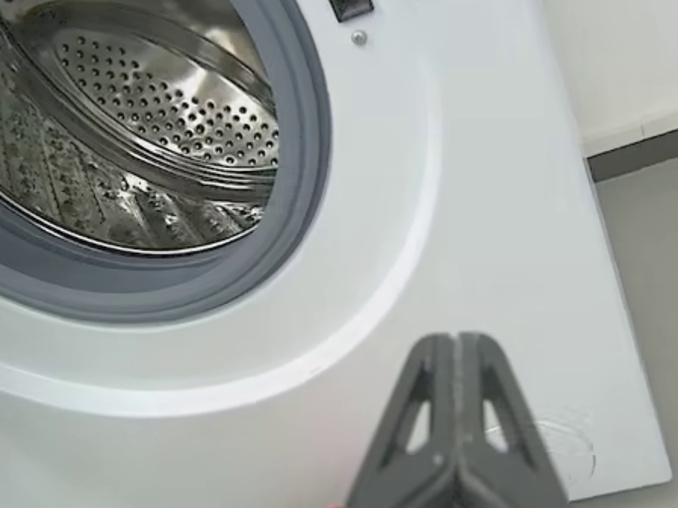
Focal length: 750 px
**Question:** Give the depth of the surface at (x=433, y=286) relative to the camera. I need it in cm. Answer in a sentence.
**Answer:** In this image, the depth of the surface at (x=433, y=286) is roughly 51.3 centimetres.

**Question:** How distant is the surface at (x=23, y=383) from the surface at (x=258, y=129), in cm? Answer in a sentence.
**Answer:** Measured in 3D, the distance from the surface at (x=258, y=129) to the surface at (x=23, y=383) is 38.5 centimetres.

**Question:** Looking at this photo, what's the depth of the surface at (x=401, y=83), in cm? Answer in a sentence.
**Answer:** The distance from the camera to the surface at (x=401, y=83) is 45.5 centimetres.

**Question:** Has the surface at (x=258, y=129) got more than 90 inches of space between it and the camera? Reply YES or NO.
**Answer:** NO

